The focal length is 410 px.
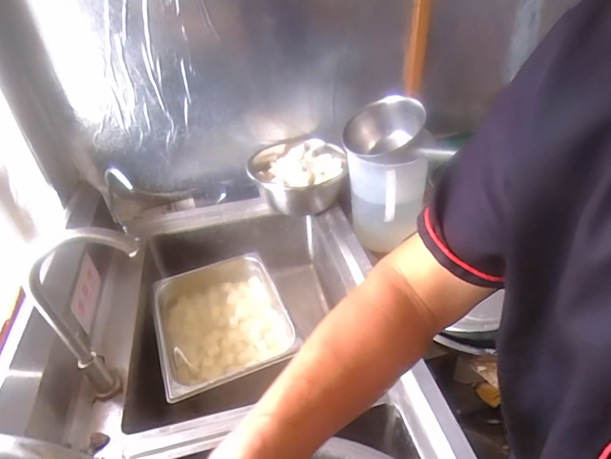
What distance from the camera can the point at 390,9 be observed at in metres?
1.076

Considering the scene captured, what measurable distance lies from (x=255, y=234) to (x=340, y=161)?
29.0cm

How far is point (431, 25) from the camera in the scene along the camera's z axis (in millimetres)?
1010

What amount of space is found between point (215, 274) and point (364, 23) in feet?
2.423

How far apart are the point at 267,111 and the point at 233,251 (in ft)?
1.253

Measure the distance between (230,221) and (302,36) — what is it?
482mm

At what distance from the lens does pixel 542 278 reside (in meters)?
0.265

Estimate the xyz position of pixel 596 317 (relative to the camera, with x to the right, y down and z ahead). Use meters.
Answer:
(0.168, 0.050, 0.235)

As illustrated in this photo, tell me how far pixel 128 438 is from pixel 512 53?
1273 mm

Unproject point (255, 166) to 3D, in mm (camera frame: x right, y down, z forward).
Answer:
(-127, -160, 1045)

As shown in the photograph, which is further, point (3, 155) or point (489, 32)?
point (489, 32)

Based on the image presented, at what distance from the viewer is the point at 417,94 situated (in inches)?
44.75

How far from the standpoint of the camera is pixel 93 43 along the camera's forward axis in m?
0.882

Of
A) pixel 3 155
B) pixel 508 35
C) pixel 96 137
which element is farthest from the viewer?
pixel 508 35

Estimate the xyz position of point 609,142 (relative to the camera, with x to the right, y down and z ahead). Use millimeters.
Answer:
(153, -44, 205)

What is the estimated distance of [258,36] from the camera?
906 millimetres

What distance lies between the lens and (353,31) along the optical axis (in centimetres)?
104.2

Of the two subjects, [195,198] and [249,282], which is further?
[195,198]

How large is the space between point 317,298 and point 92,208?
22.43 inches

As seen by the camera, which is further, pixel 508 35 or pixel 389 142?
pixel 508 35

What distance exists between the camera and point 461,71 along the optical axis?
1.123 metres

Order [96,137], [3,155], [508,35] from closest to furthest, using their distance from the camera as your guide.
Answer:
[3,155] → [96,137] → [508,35]

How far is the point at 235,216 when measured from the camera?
3.427 feet
